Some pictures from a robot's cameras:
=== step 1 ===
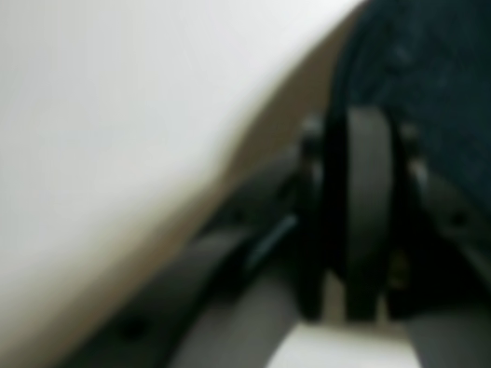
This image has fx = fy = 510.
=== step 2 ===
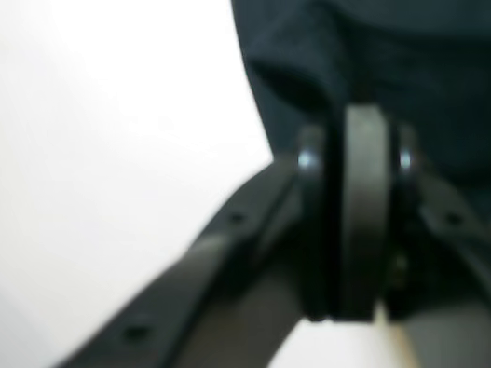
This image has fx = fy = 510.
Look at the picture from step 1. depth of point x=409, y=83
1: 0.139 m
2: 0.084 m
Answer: 1
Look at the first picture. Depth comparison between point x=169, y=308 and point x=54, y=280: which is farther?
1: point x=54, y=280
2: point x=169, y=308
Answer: 1
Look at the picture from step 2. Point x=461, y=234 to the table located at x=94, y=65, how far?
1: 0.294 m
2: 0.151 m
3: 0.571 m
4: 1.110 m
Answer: 1
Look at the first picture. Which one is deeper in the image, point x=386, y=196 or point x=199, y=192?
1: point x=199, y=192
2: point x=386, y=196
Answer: 1
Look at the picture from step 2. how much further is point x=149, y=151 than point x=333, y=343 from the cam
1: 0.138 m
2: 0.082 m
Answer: 2
